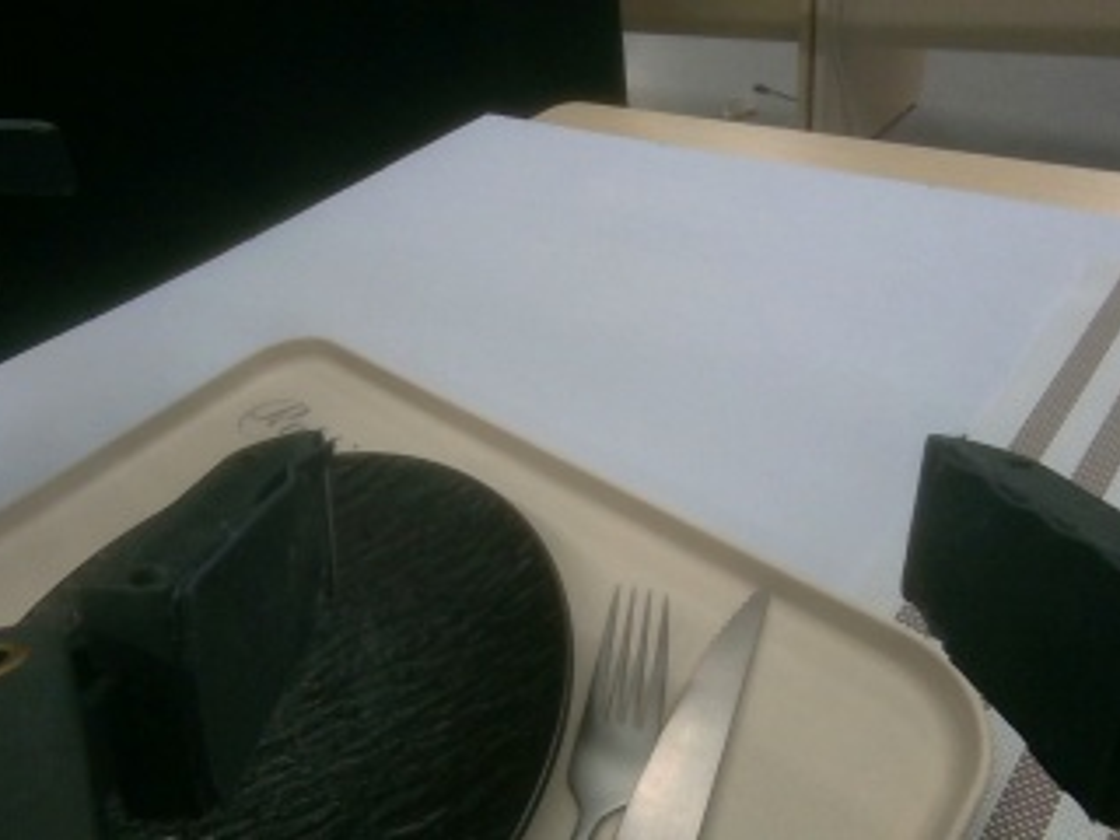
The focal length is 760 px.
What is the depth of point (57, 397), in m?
0.44
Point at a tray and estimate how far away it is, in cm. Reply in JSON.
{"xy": [862, 754], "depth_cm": 21.1}
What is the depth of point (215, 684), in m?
0.07
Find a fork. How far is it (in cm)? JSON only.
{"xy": [617, 719], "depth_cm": 23.1}
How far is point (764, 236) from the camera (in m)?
0.44
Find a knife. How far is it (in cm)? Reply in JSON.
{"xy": [677, 785], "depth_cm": 21.1}
